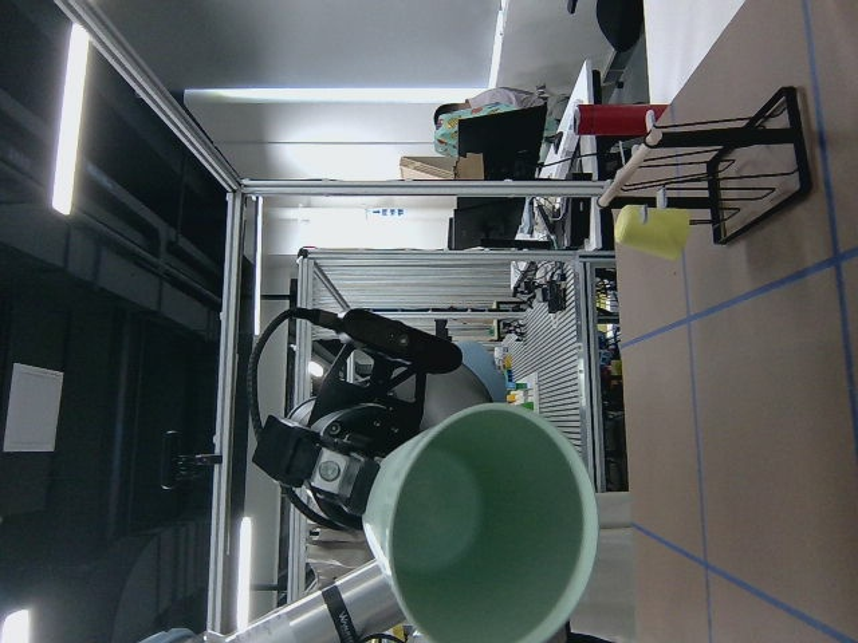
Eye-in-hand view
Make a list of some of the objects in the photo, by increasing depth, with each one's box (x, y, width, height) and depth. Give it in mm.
1. yellow sponge: [614, 205, 76, 55]; 850 mm
2. black wire rack: [609, 87, 202, 157]; 853 mm
3. red cylinder: [575, 104, 93, 33]; 1348 mm

